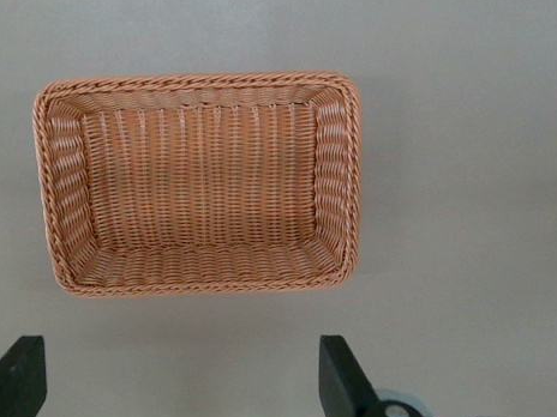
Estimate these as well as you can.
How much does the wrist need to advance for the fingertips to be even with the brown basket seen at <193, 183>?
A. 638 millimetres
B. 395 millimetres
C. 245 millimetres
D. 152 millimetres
B.
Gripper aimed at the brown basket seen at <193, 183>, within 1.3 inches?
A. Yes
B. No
A.
